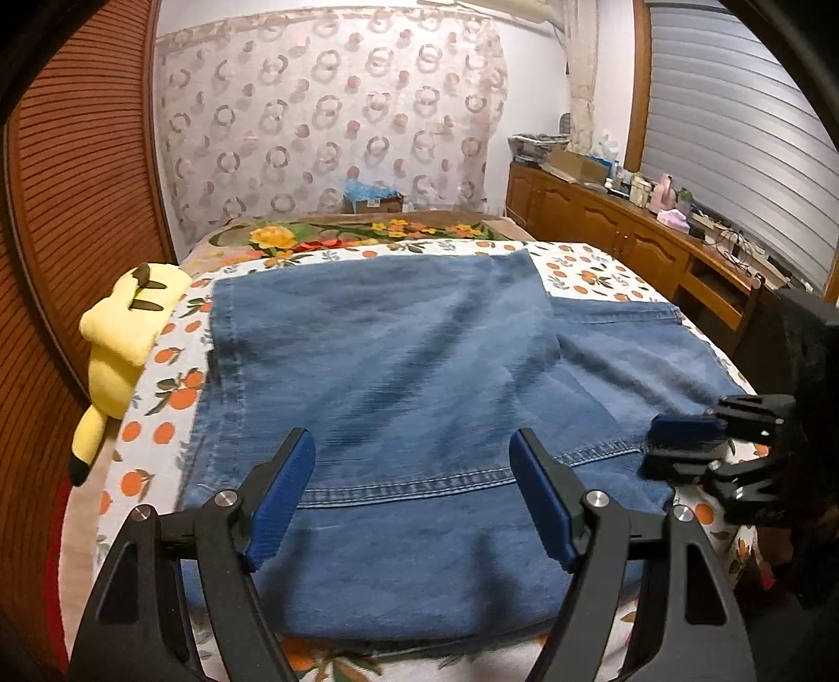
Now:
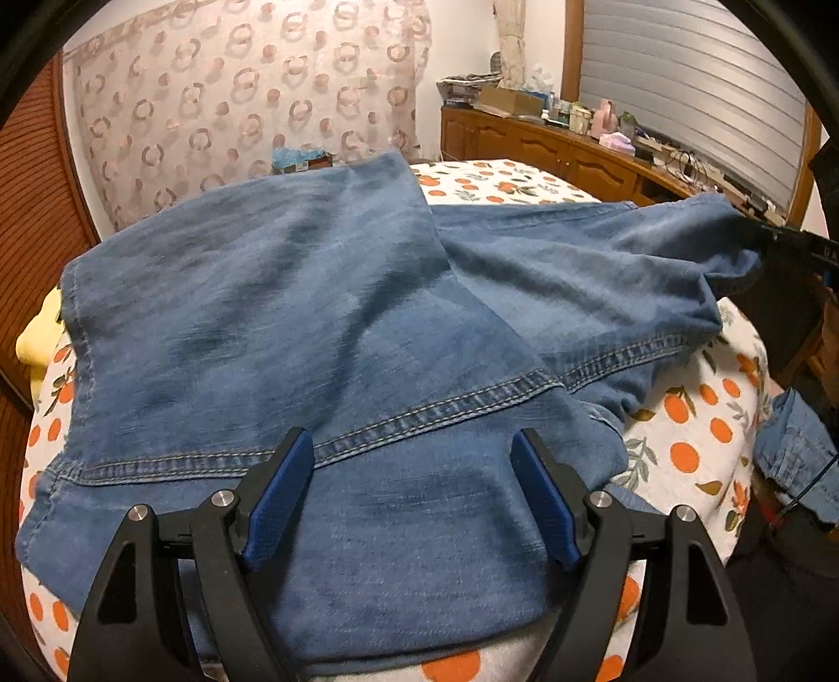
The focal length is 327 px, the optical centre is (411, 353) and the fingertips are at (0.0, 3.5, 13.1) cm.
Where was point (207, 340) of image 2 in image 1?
[393, 394]
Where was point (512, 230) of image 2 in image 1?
[598, 325]
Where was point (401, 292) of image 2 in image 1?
[534, 373]
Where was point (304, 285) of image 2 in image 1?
[462, 357]
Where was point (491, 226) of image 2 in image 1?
[583, 320]
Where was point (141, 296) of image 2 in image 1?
[309, 335]
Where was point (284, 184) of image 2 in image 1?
[449, 267]
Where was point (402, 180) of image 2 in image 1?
[531, 281]
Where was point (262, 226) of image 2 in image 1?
[431, 301]
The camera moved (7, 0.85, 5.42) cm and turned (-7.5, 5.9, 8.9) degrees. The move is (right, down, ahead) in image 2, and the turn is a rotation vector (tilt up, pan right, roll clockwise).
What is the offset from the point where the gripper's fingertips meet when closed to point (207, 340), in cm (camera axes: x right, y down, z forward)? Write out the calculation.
Same point in image 1: (393, 394)
Lens distortion: too large to triangulate
Depth ~ 13.2 cm
Right of the camera ~ -9.6 cm
Down from the camera ~ -0.6 cm
From the fingertips = (right, down, depth) - fingertips = (-9.6, -0.6, 13.2) - (0.0, 3.5, 13.1) = (-9.6, -4.1, 0.1) cm
Between the fingers? no
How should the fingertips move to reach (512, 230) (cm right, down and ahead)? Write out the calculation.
Same point in image 1: (598, 325)
Lens distortion: too large to triangulate
Depth ~ 25.8 cm
Right of the camera ~ 8.6 cm
Down from the camera ~ -10.6 cm
From the fingertips = (right, down, depth) - fingertips = (8.6, -10.6, 25.8) - (0.0, 3.5, 13.1) = (8.6, -14.1, 12.7) cm
Between the fingers? no
